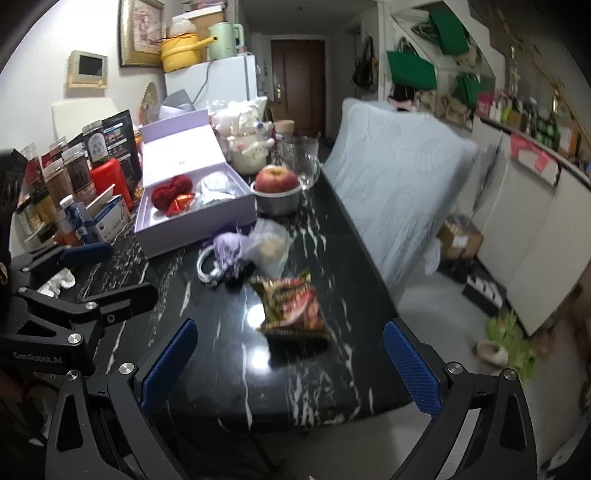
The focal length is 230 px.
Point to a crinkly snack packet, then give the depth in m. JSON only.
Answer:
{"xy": [292, 303], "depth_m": 0.223}

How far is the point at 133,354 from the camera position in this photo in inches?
8.39

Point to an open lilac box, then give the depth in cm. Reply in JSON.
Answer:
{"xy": [192, 225], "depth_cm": 36.0}

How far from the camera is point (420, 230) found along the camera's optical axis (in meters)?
0.38

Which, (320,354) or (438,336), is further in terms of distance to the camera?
(438,336)

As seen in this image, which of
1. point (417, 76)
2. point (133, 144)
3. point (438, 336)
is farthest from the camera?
point (417, 76)

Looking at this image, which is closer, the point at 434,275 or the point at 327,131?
the point at 434,275

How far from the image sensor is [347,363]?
8.34 inches

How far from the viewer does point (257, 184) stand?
0.39 m

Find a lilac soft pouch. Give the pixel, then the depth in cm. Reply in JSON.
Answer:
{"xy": [231, 247], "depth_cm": 29.8}

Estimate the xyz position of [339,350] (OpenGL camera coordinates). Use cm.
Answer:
(5.2, -10.6, -22.5)

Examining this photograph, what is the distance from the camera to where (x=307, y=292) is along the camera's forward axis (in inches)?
8.96

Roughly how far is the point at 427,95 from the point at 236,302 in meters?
2.31

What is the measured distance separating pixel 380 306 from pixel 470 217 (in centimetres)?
158.9

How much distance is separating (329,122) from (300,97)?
682 millimetres

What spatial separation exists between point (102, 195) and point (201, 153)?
0.29m

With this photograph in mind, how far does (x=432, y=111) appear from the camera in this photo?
157.8 cm

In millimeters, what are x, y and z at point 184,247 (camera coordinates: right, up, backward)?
(-187, 8, -369)

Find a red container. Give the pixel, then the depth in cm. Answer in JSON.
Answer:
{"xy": [111, 181], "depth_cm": 41.3}

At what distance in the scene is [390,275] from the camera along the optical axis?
44.3 centimetres

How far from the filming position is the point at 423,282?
3.986 feet

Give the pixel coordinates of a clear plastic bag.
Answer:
[268, 244]

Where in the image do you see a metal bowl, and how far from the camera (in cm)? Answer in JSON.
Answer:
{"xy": [276, 205], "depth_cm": 39.4}
